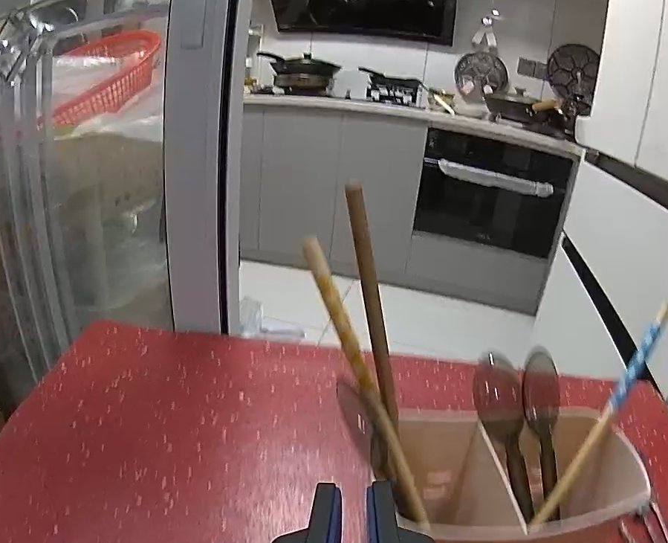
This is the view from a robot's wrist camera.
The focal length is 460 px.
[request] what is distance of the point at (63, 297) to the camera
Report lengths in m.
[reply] Roughly 0.65 m from the viewpoint.
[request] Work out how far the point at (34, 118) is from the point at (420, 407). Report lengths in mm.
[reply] Close to 650 mm.
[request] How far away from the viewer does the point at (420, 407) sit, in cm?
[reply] About 46 cm.
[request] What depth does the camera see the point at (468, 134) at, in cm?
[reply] The camera is 172 cm from the point at (468, 134).
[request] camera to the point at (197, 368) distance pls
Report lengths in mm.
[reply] The point at (197, 368) sits about 490 mm away.
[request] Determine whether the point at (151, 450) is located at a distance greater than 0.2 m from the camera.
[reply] Yes
